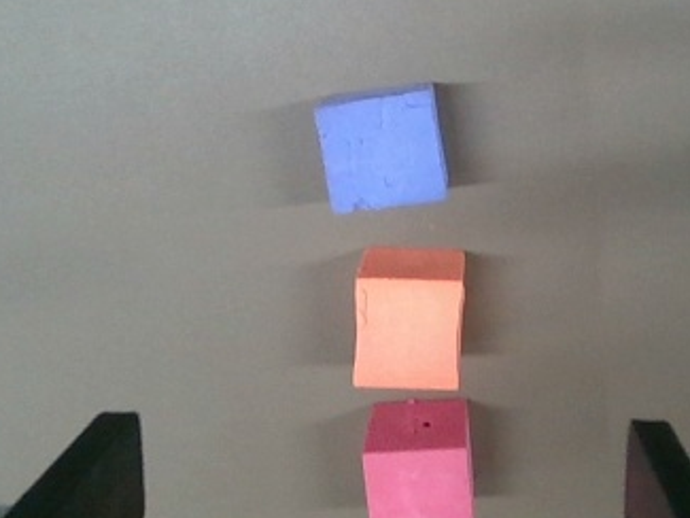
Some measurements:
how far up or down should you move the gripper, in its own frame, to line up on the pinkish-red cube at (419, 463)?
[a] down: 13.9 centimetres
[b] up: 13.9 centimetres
[a]
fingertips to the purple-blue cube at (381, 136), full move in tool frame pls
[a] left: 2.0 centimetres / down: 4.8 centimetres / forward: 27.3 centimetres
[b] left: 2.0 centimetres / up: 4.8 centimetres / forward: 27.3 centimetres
[b]
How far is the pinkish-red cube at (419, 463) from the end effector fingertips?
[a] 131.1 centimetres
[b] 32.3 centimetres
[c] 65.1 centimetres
[b]
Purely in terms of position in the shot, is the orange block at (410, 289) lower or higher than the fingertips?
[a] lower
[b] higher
[b]
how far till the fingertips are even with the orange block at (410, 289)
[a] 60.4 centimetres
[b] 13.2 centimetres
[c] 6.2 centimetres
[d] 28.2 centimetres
[d]
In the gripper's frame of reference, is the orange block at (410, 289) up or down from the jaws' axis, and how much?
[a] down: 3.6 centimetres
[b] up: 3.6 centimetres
[a]
